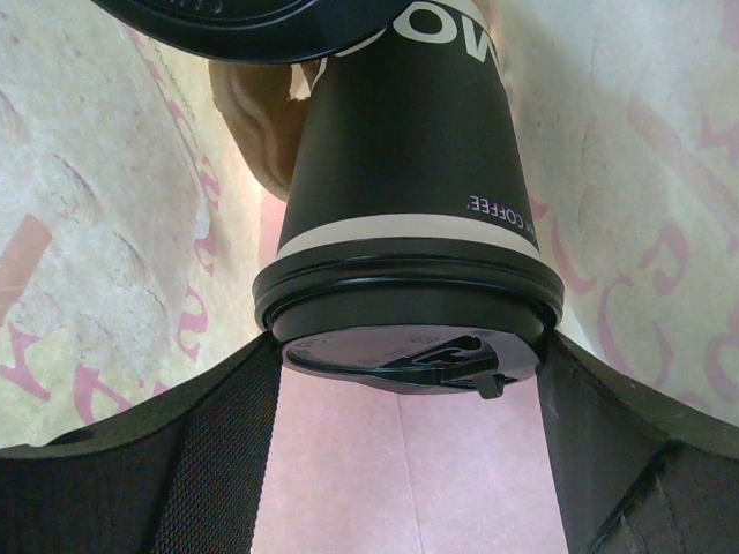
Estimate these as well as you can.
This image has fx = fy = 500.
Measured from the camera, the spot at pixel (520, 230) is 12.6 centimeters away.
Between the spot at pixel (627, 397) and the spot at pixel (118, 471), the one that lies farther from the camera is the spot at pixel (627, 397).
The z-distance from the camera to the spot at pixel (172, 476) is 8.0 centimeters.
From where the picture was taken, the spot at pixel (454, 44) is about 15.3 centimeters away.
